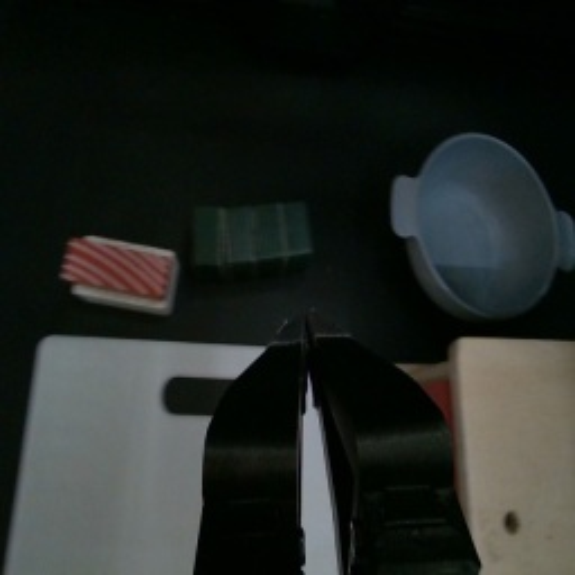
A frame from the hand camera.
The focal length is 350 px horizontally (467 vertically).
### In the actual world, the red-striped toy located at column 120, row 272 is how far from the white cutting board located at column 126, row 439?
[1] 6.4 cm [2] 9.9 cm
2

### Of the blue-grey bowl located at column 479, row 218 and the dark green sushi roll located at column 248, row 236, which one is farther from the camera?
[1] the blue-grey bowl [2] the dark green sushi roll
1

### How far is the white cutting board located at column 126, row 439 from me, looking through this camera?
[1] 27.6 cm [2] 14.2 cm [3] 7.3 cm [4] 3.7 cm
1

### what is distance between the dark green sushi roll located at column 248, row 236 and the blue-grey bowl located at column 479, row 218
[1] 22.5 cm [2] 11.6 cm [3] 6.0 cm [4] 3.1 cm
1

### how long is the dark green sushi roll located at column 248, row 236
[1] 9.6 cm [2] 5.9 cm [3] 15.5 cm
1

